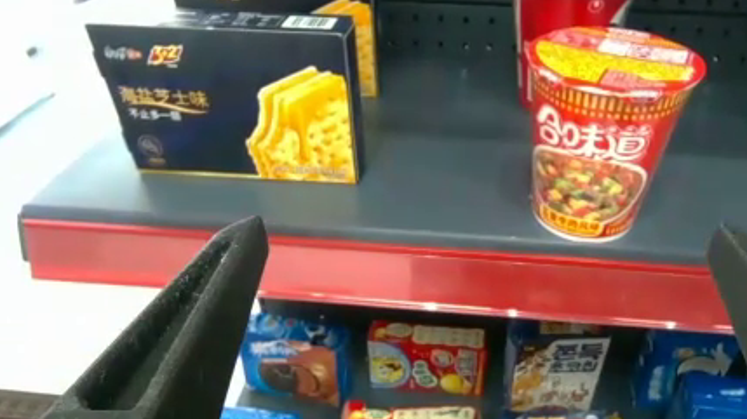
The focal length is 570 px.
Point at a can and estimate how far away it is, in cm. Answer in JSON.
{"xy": [619, 75], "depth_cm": 28.5}
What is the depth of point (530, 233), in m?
0.34
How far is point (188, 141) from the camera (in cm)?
37.4
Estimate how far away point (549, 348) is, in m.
0.60
